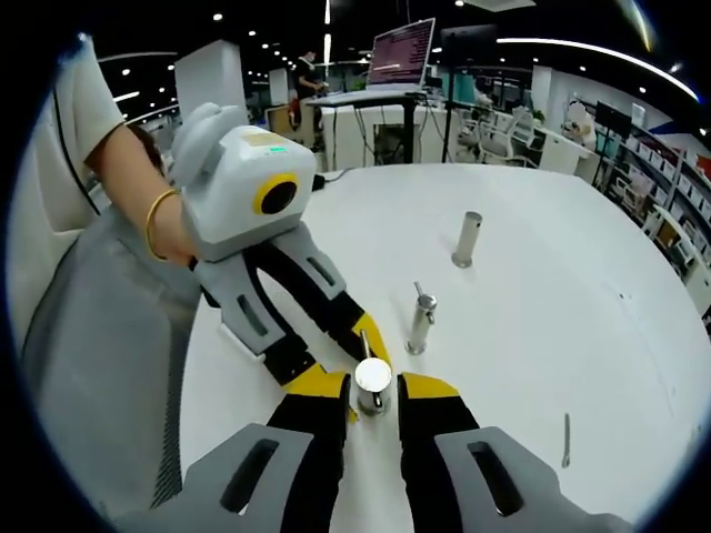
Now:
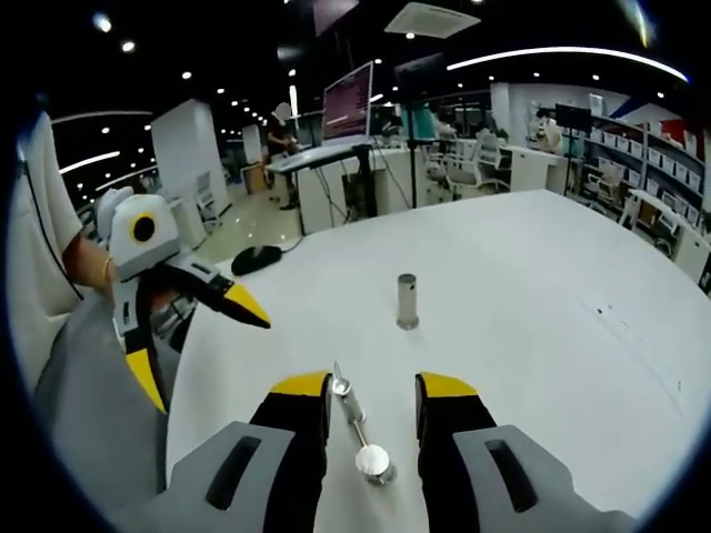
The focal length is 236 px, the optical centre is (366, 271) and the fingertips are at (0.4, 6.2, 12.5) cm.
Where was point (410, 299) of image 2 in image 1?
[472, 237]
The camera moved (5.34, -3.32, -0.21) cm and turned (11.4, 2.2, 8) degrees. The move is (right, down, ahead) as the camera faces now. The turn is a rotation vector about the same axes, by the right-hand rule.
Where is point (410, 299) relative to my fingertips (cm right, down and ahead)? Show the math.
In image 1: (472, 237)
Lens distortion: too large to triangulate
Estimated depth ~ 24.3 cm
Right of the camera = (x - centre x) * depth / focal length = (410 - 366) * 24.3 / 236 = 4.5 cm
Down from the camera = (y - centre y) * depth / focal length = (299 - 271) * 24.3 / 236 = 2.9 cm
Offset = (right, down, depth) - fingertips = (4.5, 2.9, 24.3) - (0.4, 6.2, 12.5) = (4.1, -3.3, 11.8) cm
Between the fingers? no
